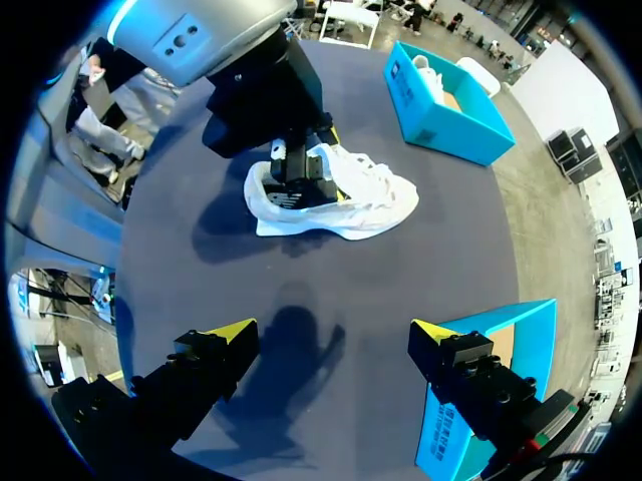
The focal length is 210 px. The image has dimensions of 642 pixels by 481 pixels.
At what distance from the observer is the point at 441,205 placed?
41.6 cm

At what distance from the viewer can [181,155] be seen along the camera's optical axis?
34.3 cm

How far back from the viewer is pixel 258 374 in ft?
0.92

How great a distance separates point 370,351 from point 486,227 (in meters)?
0.40

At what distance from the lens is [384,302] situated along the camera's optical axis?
344mm

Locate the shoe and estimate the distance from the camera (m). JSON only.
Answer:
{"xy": [351, 205], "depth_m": 0.279}

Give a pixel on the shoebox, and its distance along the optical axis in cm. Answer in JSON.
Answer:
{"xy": [502, 346], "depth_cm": 32.1}

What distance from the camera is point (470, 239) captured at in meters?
0.41

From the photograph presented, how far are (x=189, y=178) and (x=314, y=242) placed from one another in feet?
0.95

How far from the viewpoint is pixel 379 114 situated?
1.495 feet

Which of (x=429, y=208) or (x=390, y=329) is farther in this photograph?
(x=429, y=208)

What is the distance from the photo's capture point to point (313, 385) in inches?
11.44

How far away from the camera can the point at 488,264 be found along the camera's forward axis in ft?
1.33

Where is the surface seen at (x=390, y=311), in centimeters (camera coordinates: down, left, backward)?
(11.1, -9.5, -34.2)

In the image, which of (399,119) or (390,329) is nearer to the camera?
(390,329)

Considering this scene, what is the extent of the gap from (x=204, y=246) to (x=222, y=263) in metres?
0.05

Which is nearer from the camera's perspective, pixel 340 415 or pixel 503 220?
pixel 340 415

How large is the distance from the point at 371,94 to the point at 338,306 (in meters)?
0.55

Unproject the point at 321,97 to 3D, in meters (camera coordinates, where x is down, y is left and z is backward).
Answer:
(-0.126, 0.011, -0.146)
